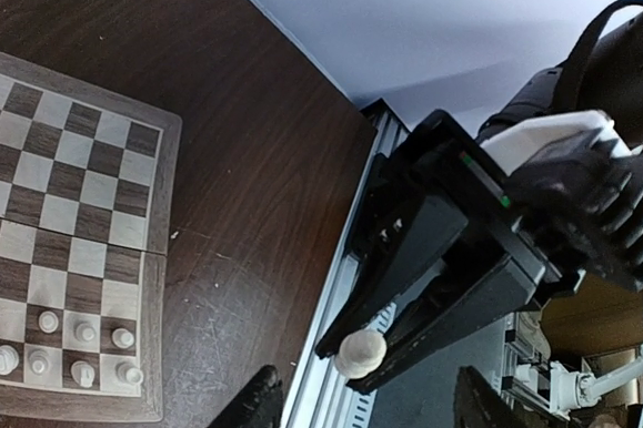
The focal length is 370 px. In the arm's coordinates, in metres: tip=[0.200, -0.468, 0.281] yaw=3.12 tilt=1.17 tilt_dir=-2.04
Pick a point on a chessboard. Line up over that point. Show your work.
Chessboard: at (87, 153)
Going straight down, the gripper lands at: (149, 370)
Error right in the image ≈ -0.102 m
Error up in the image ≈ 0.158 m
Image right, in the arm's axes = (cos(yaw), sin(yaw)) = (cos(3.12), sin(3.12)) = (-1.000, 0.022)
Image up, in the arm's axes = (-sin(yaw), cos(yaw)) = (-0.022, -1.000)
Move = error right · image right + error up · image up = -0.102 · (-1.000, 0.022) + 0.158 · (-0.022, -1.000) = (0.099, -0.160) m
Target = tip + move = (0.200, -0.468) + (0.099, -0.160) = (0.299, -0.628) m
Length of the move = √(0.099² + (-0.160)²) = 0.188 m
Lined up before moving (within 0.02 m)? 0.188 ≥ 0.02, so no
